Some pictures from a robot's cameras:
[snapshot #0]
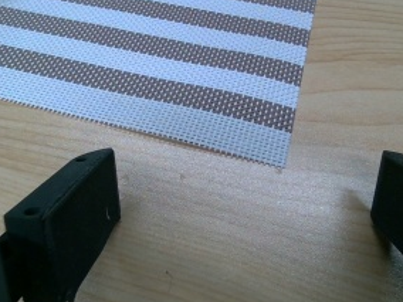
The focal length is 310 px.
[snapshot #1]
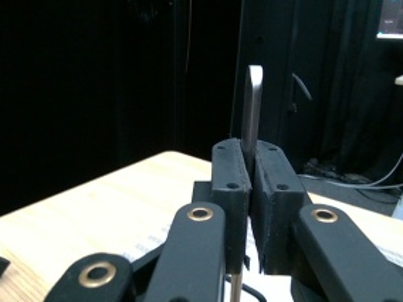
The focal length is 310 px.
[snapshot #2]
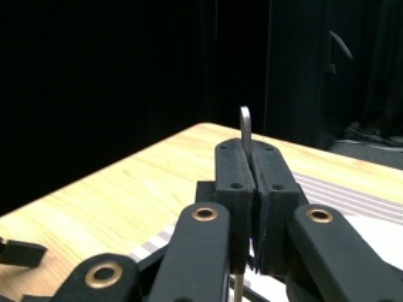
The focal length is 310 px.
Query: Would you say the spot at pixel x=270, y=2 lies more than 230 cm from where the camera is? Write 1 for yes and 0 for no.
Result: 0
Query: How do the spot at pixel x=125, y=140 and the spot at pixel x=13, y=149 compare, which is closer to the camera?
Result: spot at pixel x=13, y=149
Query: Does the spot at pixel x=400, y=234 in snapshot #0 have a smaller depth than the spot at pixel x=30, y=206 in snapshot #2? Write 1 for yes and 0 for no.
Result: 1
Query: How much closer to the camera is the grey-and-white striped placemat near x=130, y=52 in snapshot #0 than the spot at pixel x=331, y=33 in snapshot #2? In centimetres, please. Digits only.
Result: 120.7
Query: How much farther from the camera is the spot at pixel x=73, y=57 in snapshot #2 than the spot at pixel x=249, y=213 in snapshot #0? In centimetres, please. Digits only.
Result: 104.0
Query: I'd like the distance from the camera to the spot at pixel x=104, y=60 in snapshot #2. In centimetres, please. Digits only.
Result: 122.5
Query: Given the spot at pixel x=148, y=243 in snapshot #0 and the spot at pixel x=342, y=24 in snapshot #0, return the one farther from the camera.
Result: spot at pixel x=342, y=24 in snapshot #0
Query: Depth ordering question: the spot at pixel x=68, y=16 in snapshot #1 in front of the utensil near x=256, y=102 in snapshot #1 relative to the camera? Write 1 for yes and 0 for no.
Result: 0
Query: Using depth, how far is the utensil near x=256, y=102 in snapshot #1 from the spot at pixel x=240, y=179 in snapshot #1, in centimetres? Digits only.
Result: 2.6
